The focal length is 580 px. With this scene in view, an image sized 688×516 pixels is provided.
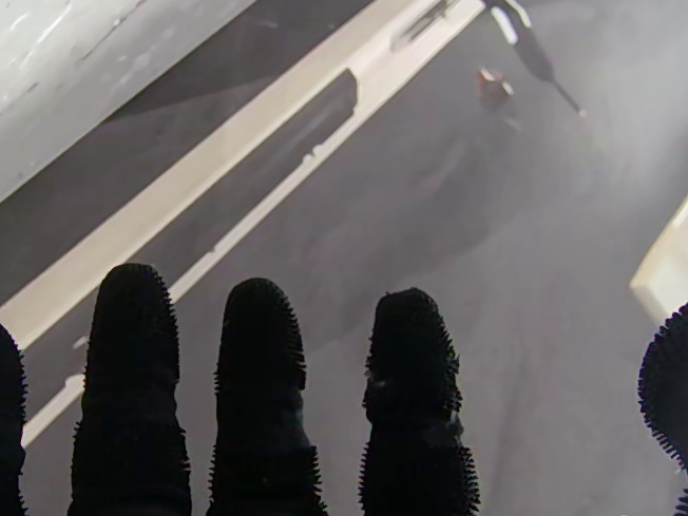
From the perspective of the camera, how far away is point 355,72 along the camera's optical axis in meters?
0.72

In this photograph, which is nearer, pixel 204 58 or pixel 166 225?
pixel 166 225

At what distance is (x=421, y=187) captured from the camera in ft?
2.39

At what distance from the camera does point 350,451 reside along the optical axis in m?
0.60

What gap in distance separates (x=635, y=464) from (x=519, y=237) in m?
0.33

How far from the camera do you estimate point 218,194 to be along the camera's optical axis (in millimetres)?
592

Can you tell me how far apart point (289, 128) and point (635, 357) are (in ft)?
1.84

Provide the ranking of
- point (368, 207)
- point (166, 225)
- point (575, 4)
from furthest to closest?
point (575, 4), point (368, 207), point (166, 225)

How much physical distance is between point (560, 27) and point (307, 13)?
1.349 feet

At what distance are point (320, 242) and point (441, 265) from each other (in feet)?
0.53

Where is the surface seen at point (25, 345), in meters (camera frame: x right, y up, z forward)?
(-0.272, -0.075, 0.458)

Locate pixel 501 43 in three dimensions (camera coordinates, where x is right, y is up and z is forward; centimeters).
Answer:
(21.1, 29.3, 84.7)

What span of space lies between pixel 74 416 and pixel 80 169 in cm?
22.7

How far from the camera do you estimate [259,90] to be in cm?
64.6

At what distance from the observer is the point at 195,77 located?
23.94 inches

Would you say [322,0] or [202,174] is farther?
[322,0]

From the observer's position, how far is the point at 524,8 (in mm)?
881

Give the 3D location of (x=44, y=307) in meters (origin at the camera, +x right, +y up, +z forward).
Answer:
(-0.262, -0.043, 0.472)

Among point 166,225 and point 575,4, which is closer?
point 166,225

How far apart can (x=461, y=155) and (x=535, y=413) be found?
33.0 centimetres

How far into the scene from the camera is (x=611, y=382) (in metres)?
0.80

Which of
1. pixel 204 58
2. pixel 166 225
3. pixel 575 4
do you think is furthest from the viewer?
pixel 575 4

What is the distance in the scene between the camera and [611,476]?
2.506 feet
